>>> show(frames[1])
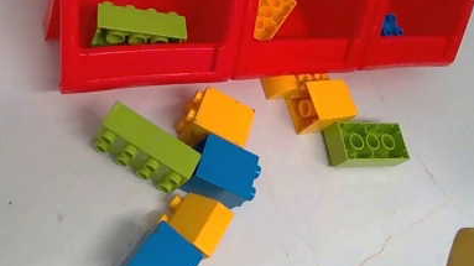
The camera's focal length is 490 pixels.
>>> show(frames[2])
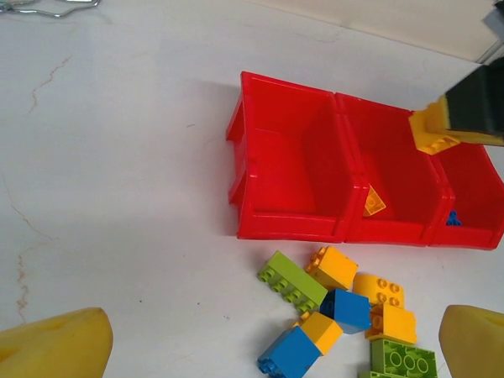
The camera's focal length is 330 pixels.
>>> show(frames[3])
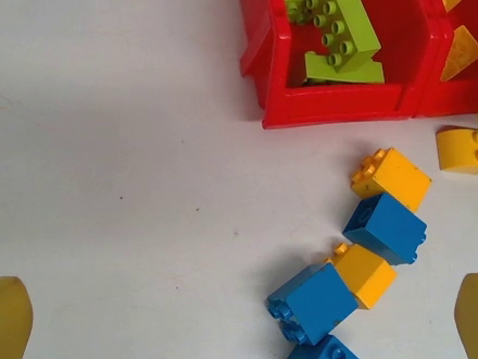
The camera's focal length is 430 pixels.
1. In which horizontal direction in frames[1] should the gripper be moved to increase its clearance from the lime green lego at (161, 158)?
Right
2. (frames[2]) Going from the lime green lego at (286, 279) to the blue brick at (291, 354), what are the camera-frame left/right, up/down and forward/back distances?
Right: 0.2 centimeters, down: 5.6 centimeters, back: 3.5 centimeters
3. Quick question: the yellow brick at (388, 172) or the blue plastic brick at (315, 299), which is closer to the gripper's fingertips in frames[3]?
The blue plastic brick
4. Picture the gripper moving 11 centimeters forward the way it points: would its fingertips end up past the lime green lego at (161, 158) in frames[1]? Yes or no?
No
